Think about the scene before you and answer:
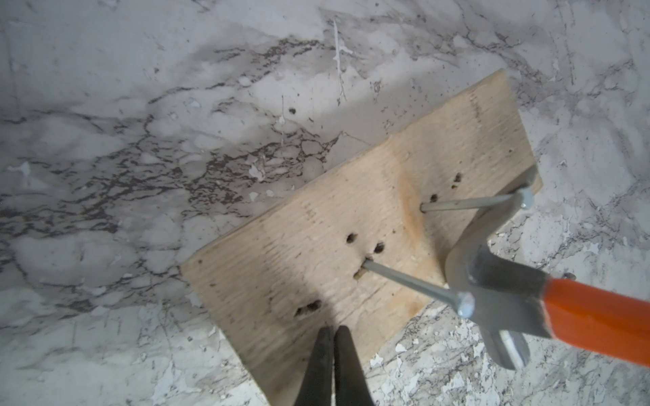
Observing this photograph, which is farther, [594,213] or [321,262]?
[594,213]

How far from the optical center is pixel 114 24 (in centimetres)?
10.0

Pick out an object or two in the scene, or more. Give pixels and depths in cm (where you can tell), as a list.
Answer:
- desk (140, 139): 10.4 cm
- nail (468, 204)
- wooden board (317, 227): 9.3 cm

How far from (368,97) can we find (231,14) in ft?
0.28

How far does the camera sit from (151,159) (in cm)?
10.6

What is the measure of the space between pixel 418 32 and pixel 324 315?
0.18 metres

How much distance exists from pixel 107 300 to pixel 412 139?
156 millimetres

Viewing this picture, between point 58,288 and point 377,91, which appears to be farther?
point 377,91

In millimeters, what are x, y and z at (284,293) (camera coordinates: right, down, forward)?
(-17, 31, 88)

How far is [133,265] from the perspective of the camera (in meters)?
0.10

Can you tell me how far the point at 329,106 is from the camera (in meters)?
0.14

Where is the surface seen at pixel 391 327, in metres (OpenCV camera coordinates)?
(0.029, 0.052, 0.105)

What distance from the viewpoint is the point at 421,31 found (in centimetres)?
15.8

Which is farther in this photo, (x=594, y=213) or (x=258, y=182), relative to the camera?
(x=594, y=213)

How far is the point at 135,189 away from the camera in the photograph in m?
0.10

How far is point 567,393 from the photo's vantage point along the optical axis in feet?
0.74

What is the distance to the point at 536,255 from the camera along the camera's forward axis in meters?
0.20

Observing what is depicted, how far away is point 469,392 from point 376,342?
0.14 metres
